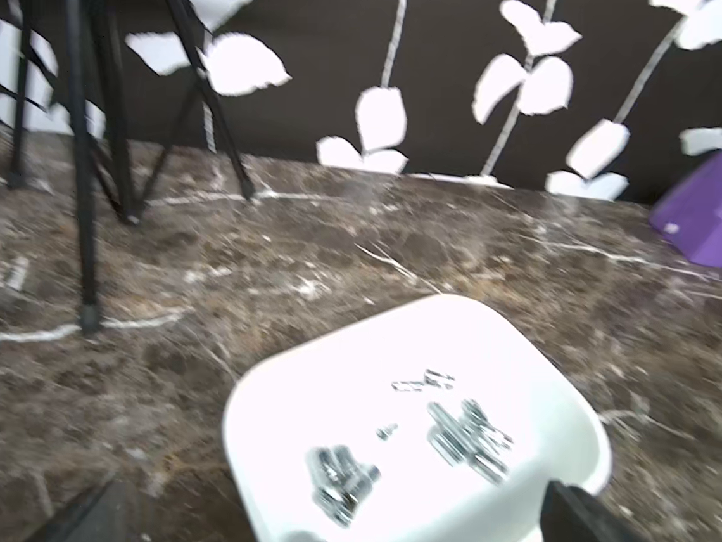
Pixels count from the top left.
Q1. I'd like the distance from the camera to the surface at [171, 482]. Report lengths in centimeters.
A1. approximately 28.1 centimeters

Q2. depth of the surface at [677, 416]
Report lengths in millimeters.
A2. approximately 423 millimeters

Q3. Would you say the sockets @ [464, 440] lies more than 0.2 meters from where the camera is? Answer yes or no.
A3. yes

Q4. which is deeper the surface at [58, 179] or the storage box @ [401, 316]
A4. the surface at [58, 179]

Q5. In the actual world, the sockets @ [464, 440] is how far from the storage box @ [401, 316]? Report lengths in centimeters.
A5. approximately 10.3 centimeters

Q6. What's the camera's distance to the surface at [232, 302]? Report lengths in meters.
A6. approximately 0.401 meters

